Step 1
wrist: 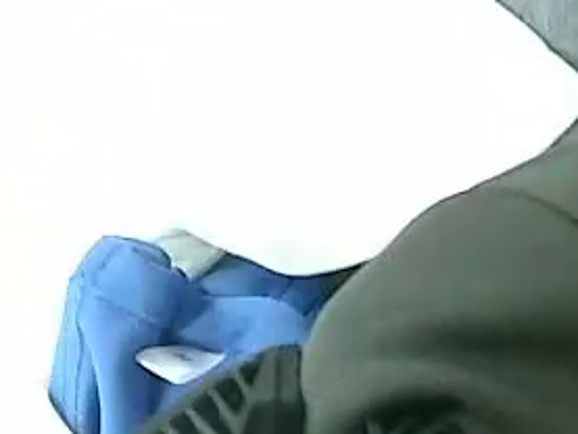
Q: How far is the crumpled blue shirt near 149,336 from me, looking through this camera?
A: Maybe 0.219m.
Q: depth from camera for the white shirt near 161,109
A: Somewhere near 0.273m.
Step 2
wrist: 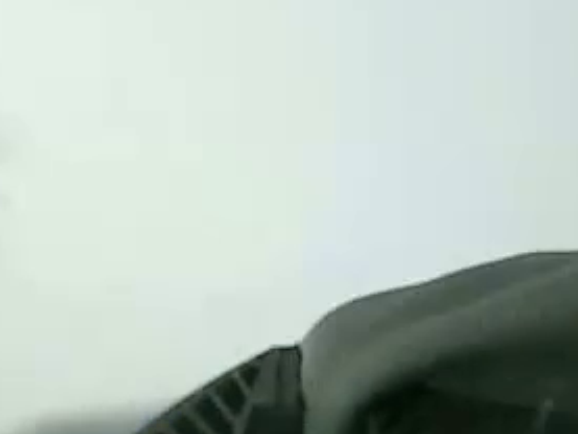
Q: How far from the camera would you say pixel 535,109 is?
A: About 0.483m.
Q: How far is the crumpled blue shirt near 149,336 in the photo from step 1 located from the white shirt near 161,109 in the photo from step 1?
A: 0.080m or so.
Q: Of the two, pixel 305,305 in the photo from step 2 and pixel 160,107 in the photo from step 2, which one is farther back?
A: Pixel 305,305 in the photo from step 2.
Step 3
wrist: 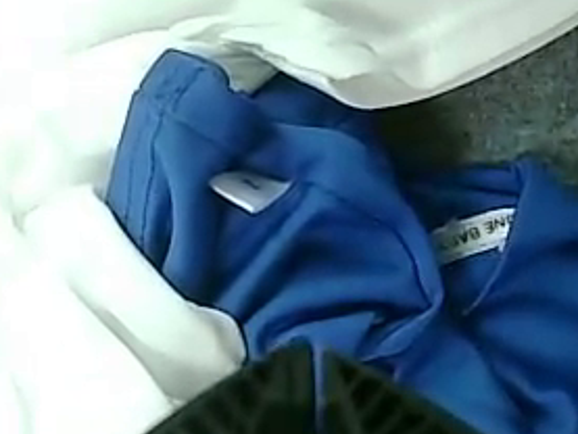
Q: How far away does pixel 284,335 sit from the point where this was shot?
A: That's 0.230m.
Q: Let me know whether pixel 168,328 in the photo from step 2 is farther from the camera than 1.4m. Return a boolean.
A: false
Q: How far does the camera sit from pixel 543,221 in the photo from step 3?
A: Looks like 0.234m.
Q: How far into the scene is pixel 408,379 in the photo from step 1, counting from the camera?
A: 0.119m, roughly.
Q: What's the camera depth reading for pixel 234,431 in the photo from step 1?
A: It's roughly 0.112m from the lens.
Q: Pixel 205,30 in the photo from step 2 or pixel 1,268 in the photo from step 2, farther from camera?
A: Pixel 1,268 in the photo from step 2 sits farther back.
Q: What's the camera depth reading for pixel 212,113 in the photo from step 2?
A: Roughly 0.509m from the viewpoint.
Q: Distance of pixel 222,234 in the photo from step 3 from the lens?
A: Maybe 0.226m.
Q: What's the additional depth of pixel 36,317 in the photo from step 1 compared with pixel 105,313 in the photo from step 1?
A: Just about 0.043m.
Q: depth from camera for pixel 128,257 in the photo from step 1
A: It's roughly 0.218m from the lens.
